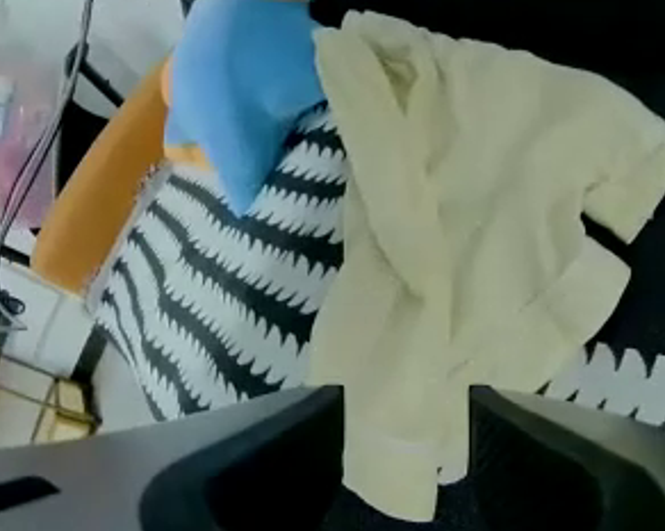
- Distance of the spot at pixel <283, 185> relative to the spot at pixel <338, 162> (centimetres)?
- 7.2 centimetres
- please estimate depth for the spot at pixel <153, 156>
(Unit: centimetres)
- 64.6 centimetres
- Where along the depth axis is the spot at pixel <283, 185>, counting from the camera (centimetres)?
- 39.1 centimetres
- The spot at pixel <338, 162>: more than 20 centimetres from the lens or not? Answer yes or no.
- yes
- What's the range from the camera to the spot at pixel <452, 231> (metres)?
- 0.224 metres
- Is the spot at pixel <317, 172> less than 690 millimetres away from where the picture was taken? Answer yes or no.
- yes
